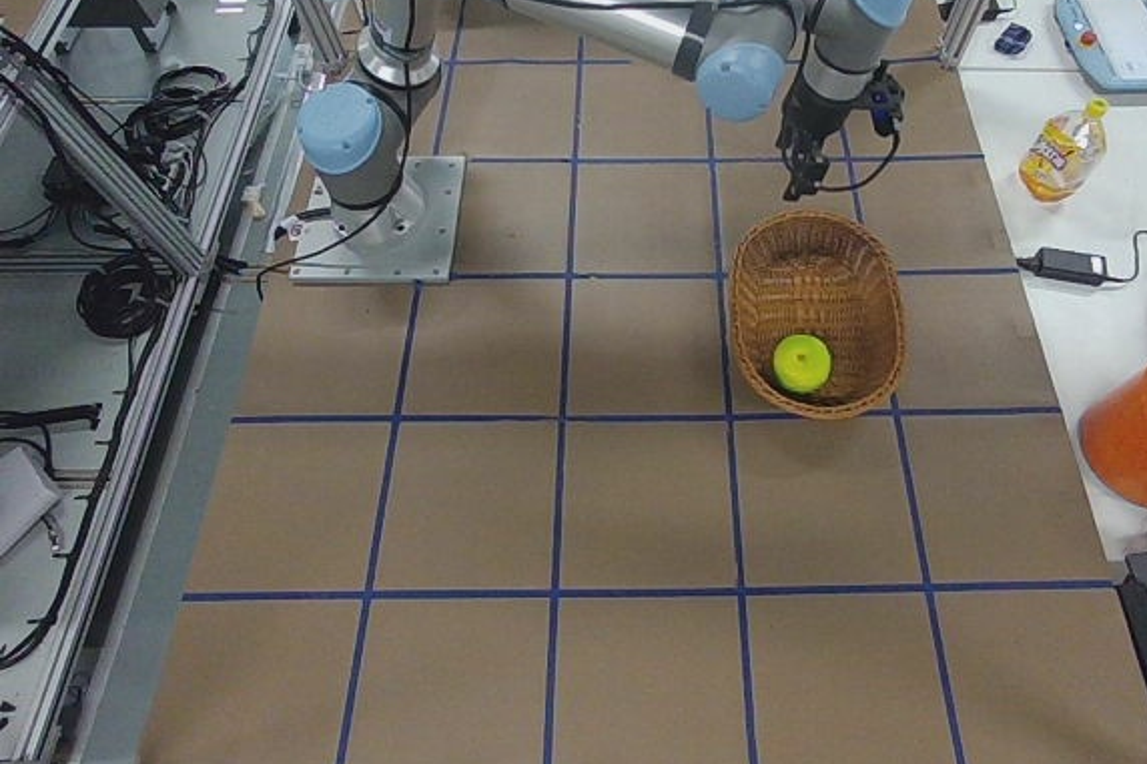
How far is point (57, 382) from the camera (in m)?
1.811
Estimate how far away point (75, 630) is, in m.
1.541
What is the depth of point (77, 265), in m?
1.969
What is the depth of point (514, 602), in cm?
93.9
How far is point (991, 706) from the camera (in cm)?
87.8
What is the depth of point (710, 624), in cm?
92.7
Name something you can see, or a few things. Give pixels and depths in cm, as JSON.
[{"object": "green apple", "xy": [803, 363], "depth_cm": 101.0}, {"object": "black power adapter", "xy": [1071, 265], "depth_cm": 125.5}, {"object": "orange juice bottle", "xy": [1067, 143], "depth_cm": 126.3}, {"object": "dark blue checkered pouch", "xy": [1013, 39], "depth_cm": 152.0}]
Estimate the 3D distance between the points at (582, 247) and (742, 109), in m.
0.540
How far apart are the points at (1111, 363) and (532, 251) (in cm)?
95.0
